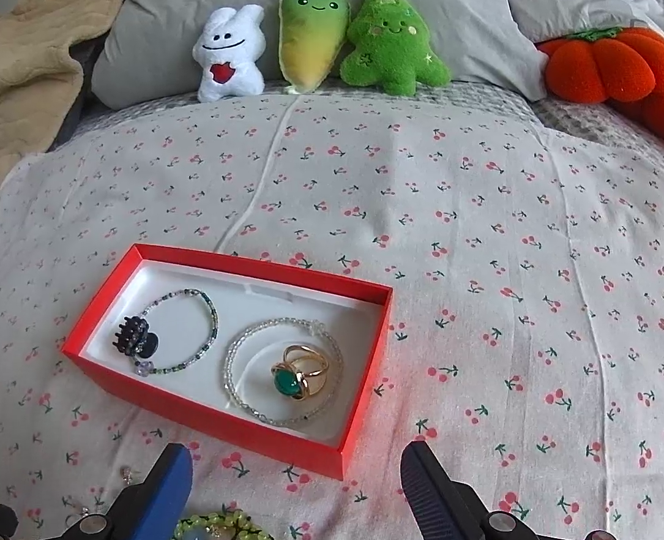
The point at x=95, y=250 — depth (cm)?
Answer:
About 32.1 cm.
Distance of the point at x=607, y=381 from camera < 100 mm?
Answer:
Nope.
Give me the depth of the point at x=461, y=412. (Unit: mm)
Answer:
About 196 mm.
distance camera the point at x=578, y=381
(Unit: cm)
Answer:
About 19.7 cm.
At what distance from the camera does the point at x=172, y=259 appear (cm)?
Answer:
About 23.6 cm.
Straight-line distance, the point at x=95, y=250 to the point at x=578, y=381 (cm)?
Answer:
About 42.0 cm.
